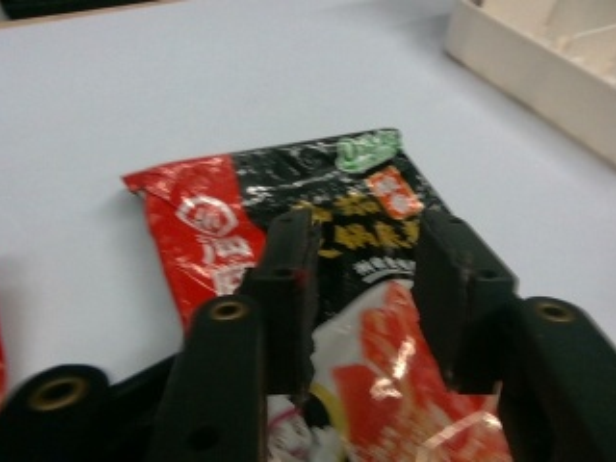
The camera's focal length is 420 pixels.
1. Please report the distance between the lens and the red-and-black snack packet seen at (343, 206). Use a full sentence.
In camera coordinates, the red-and-black snack packet seen at (343, 206) has a depth of 21.1cm.
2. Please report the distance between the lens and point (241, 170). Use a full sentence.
In camera coordinates, point (241, 170) has a depth of 21.2cm.
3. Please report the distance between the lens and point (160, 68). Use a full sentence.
In camera coordinates, point (160, 68) has a depth of 30.6cm.
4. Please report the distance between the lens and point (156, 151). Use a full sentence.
In camera coordinates, point (156, 151) has a depth of 25.2cm.
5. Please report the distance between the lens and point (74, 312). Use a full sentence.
In camera coordinates, point (74, 312) has a depth of 18.2cm.
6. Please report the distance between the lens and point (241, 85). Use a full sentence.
In camera coordinates, point (241, 85) has a depth of 30.5cm.
